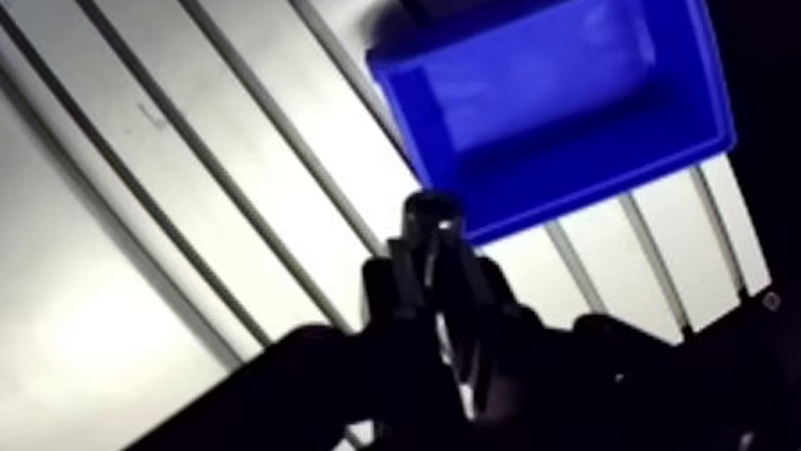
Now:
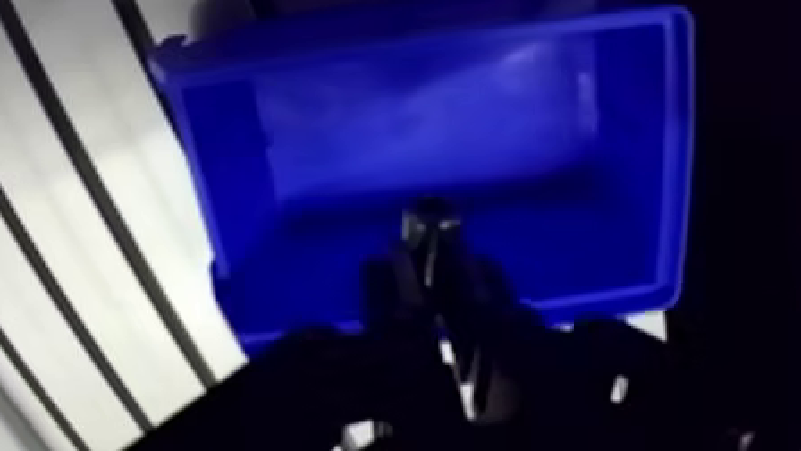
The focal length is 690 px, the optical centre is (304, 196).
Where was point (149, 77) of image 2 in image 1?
[351, 85]
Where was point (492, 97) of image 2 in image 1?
[582, 49]
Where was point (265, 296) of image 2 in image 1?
[470, 211]
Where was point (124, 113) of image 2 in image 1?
[335, 117]
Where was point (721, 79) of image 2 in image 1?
[749, 19]
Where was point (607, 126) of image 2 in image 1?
[661, 49]
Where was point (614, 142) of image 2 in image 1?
[668, 57]
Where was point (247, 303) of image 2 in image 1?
hidden
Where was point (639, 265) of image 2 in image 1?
[706, 130]
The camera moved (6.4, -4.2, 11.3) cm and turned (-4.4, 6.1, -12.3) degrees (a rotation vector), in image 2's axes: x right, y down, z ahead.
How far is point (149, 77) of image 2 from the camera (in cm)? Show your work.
Match in image 1: (351, 85)
Lens distortion: small
Corrected for the turn = (351, 85) rotated by (4.4, -6.1, 12.3) degrees = (307, 36)
Disparity in x = 307 - 149 = 158 px
Pixels from centre = 307 - 304 = 3 px
Depth = (focal length · move right - pixels from centre · move ahead) / disparity = (690 · 6.4 - 3 · 11.3) / 158 = (4416 - 33.9) / 158 = 4382.1 / 158 = 27.7 cm
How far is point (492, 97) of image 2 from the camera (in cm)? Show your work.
Match in image 1: (582, 49)
Lens distortion: too large to triangulate
Depth by eye ≈ 26.0 cm
